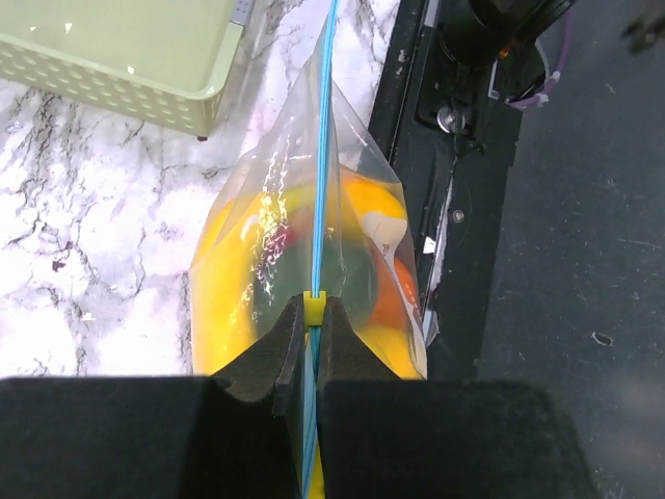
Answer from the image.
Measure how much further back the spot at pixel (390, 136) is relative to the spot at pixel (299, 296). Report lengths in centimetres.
The spot at pixel (390, 136) is farther by 25.5 centimeters.
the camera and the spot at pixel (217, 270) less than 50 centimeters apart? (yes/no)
yes
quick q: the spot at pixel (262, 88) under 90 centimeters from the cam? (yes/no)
yes
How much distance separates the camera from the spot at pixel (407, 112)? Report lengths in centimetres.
40.3 centimeters, roughly.
